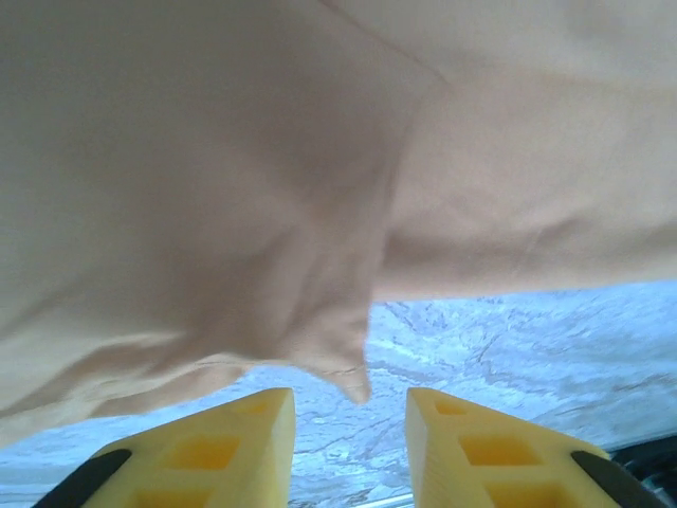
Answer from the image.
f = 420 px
the point at <165, 204> → the point at <591, 227> length (centimeters): 13.8
the point at <549, 286> → the point at <270, 228> length (centimeters): 11.1
the point at <256, 34> → the point at <630, 56> length (centimeters): 9.6
lens-to-point at <270, 228> distance (centimeters): 10.6
nearer item, the point at <298, 70> vs the point at <591, 227>: point at <298, 70>
distance camera to the point at <549, 286> (centimeters): 15.7
